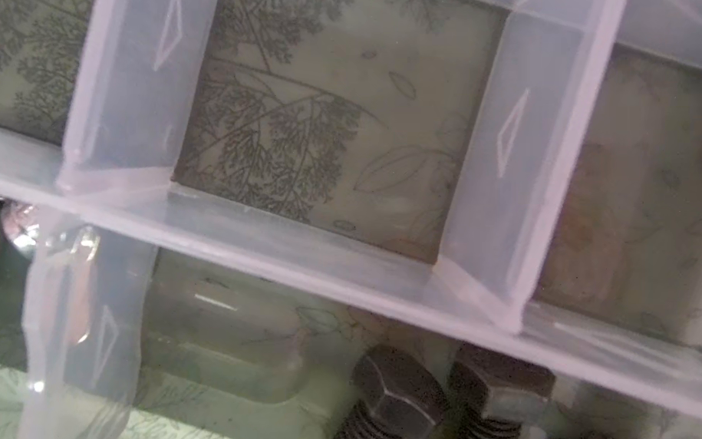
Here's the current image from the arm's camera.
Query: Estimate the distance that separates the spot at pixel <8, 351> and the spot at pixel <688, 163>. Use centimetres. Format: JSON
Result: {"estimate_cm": 18.7}
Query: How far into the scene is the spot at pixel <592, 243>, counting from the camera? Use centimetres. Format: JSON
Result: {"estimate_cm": 14.0}
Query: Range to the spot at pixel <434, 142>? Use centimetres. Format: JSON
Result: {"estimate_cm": 13.5}
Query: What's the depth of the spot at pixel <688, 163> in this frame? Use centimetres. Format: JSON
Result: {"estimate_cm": 13.9}
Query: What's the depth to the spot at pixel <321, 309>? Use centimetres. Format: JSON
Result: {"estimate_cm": 13.8}
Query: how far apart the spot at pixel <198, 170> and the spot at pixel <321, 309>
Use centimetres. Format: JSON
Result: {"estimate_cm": 4.7}
